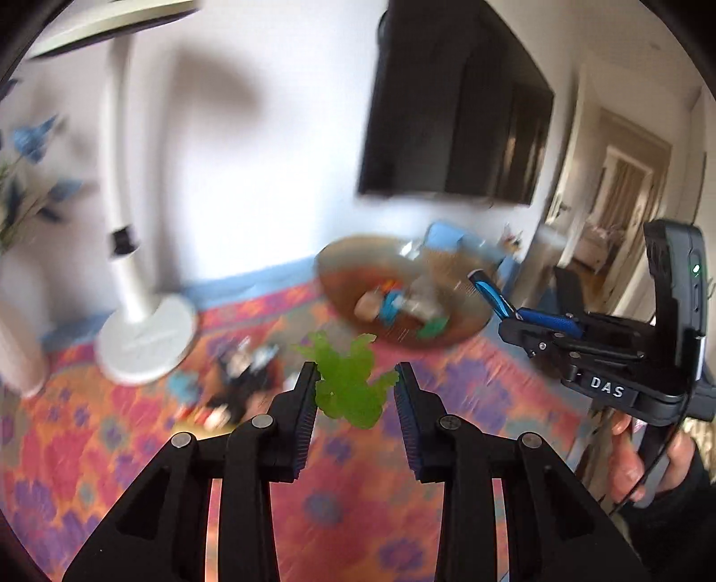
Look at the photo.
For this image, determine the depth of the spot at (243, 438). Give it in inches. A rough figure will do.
About 3in.

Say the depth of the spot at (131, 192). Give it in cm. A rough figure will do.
About 27cm.

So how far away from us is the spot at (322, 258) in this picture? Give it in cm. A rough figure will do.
About 40cm.

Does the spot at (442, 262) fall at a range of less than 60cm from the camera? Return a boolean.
True

